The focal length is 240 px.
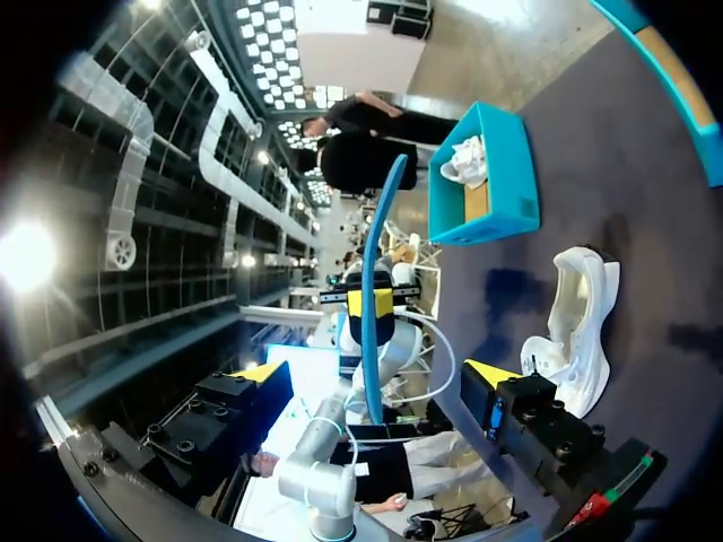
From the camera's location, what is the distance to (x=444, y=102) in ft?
8.717

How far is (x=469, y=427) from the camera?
2.023 ft

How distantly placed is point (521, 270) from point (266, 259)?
7.589 metres

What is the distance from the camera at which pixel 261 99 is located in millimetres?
4741

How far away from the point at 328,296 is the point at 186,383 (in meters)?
5.718

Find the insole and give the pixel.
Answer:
(371,271)

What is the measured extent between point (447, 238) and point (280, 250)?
743.3 cm

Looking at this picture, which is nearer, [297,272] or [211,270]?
[211,270]

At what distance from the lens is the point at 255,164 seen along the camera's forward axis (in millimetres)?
5716

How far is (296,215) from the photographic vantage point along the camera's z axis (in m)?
7.276

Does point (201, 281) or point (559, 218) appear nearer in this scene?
point (559, 218)

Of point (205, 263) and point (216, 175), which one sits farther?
point (205, 263)

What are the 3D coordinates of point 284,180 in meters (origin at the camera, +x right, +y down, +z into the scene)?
(-3.033, -3.173, 6.856)

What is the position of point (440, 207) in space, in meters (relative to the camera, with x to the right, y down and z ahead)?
(0.212, -0.240, 0.765)

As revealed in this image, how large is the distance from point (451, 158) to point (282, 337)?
7.032 m

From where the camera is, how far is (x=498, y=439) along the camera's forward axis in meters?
0.068

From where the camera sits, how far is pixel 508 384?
0.241 feet

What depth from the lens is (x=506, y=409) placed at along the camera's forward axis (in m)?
0.067
